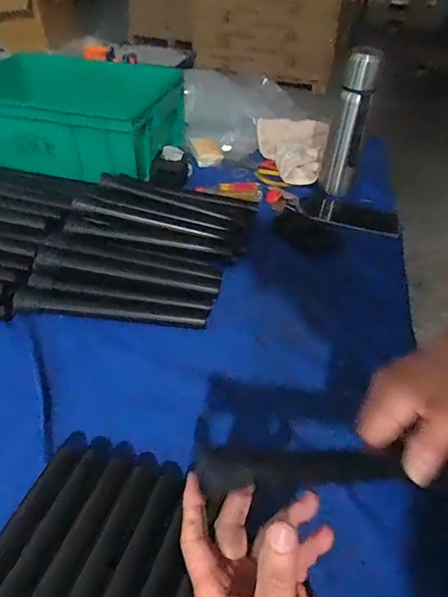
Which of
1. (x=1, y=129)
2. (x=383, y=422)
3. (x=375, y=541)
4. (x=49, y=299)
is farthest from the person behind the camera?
(x=1, y=129)

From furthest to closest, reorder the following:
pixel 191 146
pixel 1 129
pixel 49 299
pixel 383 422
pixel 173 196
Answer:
1. pixel 191 146
2. pixel 1 129
3. pixel 173 196
4. pixel 49 299
5. pixel 383 422

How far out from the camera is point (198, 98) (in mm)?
983

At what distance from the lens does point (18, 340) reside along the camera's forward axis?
1.684 ft

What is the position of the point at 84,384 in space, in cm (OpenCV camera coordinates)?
(-15.7, 9.7, 47.1)

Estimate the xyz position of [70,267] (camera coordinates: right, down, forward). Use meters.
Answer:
(-0.211, -0.044, 0.574)

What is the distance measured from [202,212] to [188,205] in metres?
0.029

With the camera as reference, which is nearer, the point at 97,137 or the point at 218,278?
the point at 218,278

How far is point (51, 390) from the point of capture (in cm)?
46.5

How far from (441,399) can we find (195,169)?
2.320ft

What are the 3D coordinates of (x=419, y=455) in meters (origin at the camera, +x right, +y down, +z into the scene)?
(0.147, 0.118, 0.313)

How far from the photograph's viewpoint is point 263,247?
661mm

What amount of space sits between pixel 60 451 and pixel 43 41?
5.542 ft

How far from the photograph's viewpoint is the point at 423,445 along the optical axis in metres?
0.314

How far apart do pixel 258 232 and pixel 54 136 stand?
424 millimetres

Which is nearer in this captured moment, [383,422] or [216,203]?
[383,422]

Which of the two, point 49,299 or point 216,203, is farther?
point 216,203

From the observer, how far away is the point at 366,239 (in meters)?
0.702

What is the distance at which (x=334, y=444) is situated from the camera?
431 mm

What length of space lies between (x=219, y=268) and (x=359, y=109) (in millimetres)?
390

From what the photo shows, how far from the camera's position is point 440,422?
1.023 ft

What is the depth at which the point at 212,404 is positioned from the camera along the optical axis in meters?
0.459
